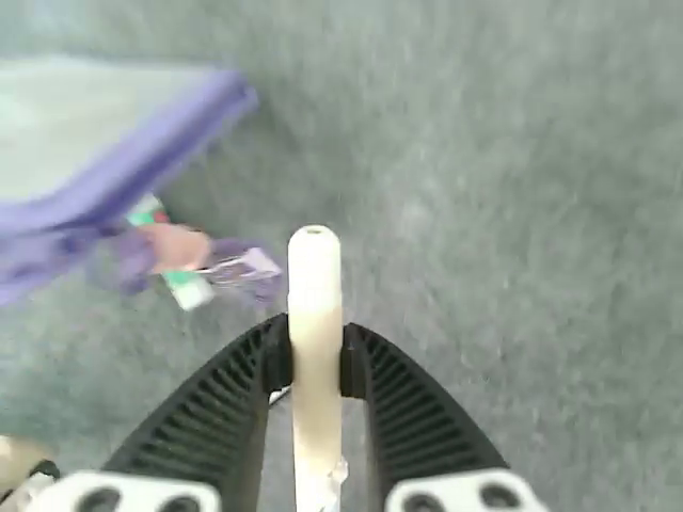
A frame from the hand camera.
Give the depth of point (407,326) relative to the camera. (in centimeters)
28.4 cm.

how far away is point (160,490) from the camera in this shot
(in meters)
0.074 m.

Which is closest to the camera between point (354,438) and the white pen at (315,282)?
The white pen at (315,282).

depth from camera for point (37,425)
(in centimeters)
28.6 cm.

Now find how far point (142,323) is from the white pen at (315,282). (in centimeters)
20.4 cm.

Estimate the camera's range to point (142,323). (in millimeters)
286 mm.

